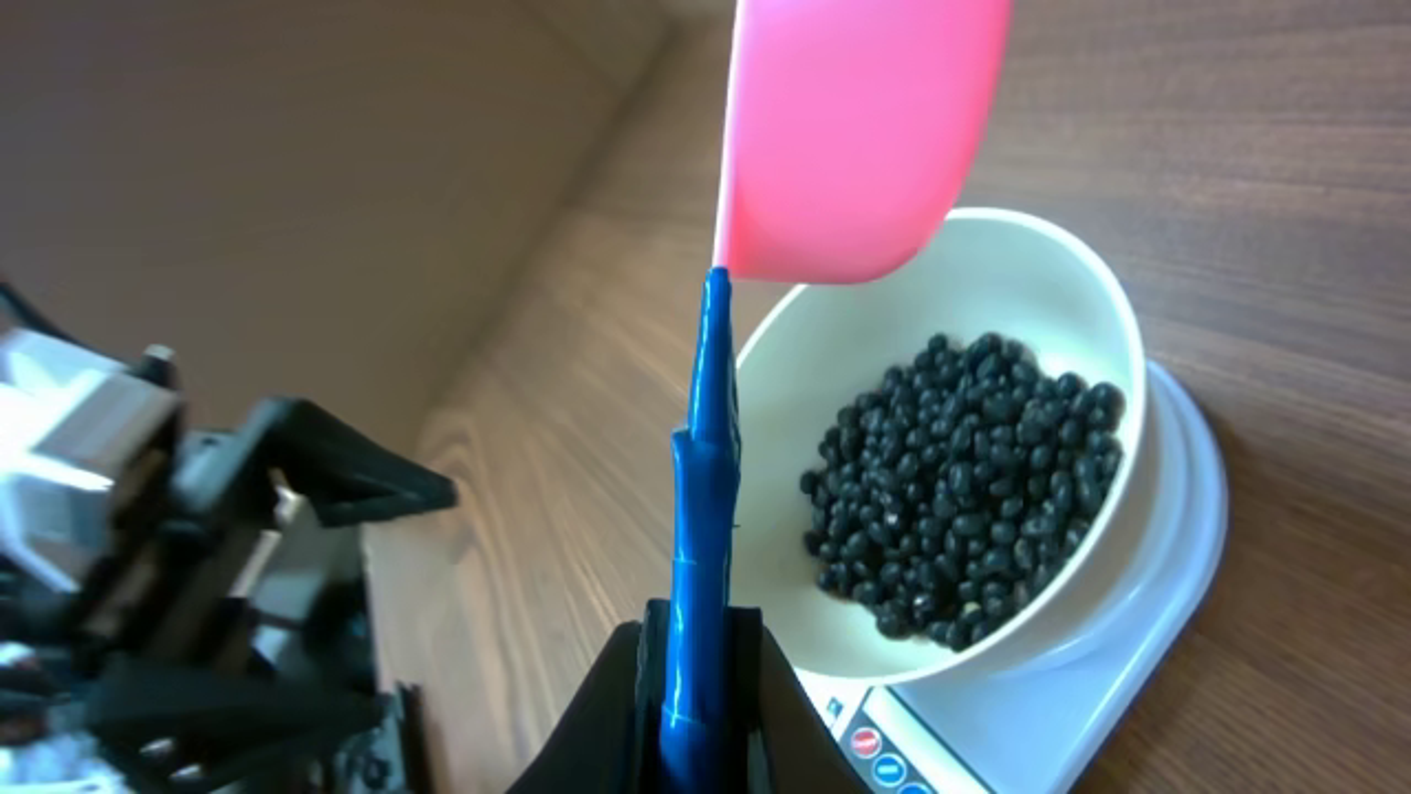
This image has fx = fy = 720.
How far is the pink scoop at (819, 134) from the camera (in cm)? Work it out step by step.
True size ≈ 3.9 cm
Edge pixels: (725, 126), (975, 148)
Size in the image = sqrt((975 - 725)^2 + (148 - 126)^2) = 251 px
Distance = focal length * true size / size in the image = 720 * 3.9 / 251 = 11.2 cm
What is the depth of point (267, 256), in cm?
80.9
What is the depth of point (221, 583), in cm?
27.7
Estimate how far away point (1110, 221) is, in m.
0.321
